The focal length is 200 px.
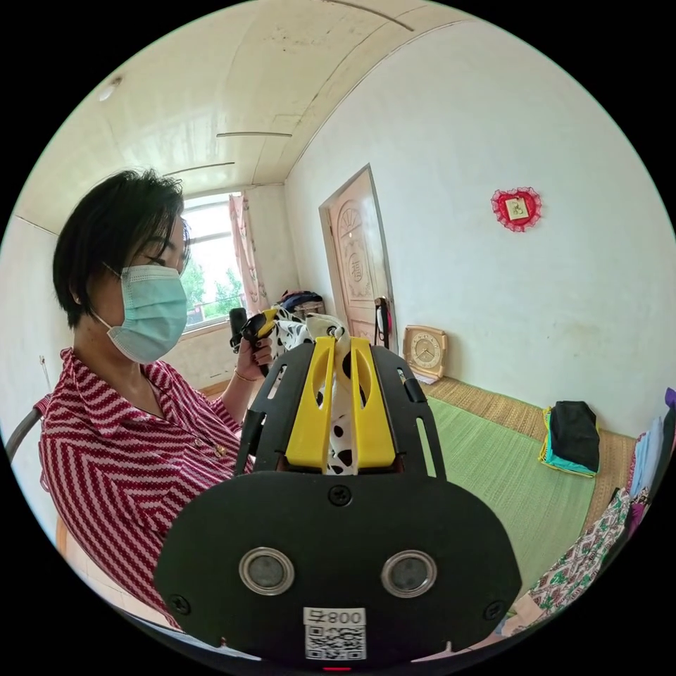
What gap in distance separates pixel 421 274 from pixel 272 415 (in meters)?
1.331

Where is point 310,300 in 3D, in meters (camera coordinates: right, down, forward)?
(-0.320, -0.476, 2.141)

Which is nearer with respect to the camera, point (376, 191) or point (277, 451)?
point (277, 451)

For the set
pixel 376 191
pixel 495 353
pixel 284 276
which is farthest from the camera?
pixel 284 276

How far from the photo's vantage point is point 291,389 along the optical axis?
8.2 cm

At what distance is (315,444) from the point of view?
64 millimetres

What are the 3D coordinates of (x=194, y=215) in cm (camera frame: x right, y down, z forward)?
(-205.2, -182.1, 200.2)

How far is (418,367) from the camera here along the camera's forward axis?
51.66 inches

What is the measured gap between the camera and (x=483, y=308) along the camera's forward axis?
906mm

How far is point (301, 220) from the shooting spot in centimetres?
220.3

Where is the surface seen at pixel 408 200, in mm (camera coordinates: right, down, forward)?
(447, -916, 1028)

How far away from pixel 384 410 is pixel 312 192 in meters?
2.451

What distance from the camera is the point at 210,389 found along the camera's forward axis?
2.506 metres

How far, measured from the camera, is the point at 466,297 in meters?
0.973

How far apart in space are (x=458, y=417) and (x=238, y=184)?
335.2 cm

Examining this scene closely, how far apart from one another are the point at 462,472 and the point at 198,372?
10.109ft

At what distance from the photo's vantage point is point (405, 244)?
3.924ft

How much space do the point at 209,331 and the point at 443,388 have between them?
2777 mm

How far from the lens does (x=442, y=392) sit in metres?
1.024

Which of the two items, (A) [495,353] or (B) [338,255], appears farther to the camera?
(B) [338,255]

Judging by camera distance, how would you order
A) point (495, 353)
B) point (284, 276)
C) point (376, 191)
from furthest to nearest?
point (284, 276)
point (376, 191)
point (495, 353)

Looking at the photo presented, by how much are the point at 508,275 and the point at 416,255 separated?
1.931 feet
